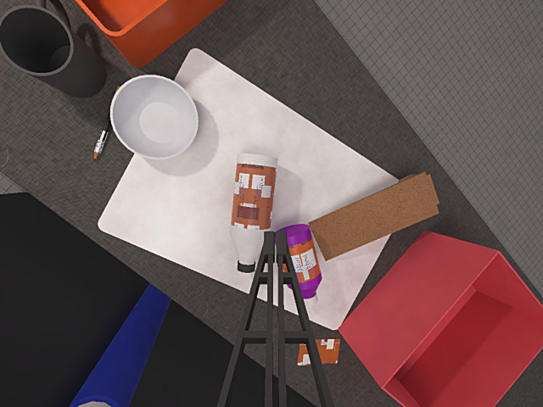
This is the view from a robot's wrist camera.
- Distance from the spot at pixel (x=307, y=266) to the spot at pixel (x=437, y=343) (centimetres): 39.3
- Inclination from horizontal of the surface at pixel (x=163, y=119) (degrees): 0
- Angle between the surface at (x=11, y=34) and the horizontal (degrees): 90
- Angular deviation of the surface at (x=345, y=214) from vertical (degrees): 77
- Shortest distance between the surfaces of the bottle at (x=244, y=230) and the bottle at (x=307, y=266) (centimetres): 0.8
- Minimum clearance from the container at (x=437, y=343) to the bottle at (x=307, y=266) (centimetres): 10.4
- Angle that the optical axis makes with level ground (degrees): 77
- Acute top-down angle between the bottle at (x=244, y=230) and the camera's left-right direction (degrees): 83
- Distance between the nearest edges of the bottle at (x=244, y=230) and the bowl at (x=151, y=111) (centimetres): 6.7
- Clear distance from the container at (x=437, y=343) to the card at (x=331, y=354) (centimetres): 1.2
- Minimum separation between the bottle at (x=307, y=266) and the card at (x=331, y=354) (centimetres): 9.9
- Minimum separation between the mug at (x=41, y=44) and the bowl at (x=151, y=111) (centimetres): 3.4
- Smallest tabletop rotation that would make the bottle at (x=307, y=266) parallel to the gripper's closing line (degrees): 75
